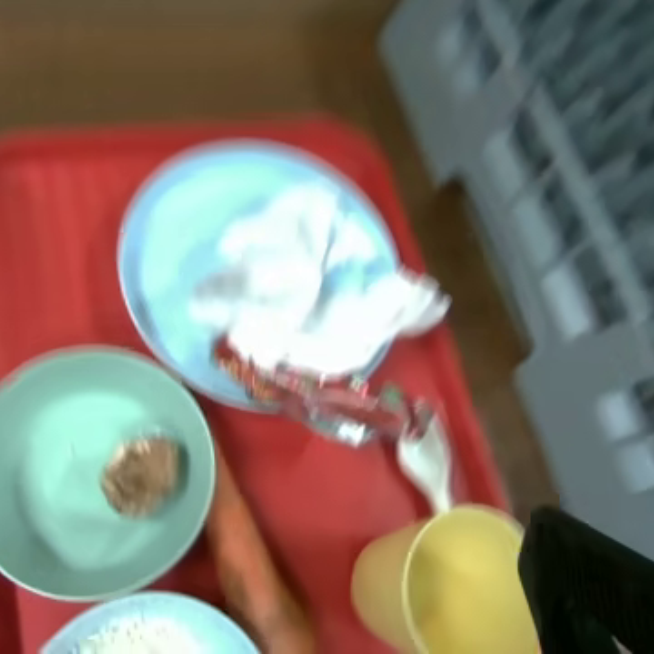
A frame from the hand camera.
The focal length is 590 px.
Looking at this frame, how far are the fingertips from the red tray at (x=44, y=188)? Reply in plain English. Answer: About 0.339 meters.
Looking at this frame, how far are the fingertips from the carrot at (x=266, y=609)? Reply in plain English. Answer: About 0.219 meters.
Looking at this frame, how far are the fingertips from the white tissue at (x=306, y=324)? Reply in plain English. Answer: About 0.264 meters.
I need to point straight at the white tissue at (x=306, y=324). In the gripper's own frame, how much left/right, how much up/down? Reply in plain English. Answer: Go 0.039 meters to the right and 0.081 meters down.
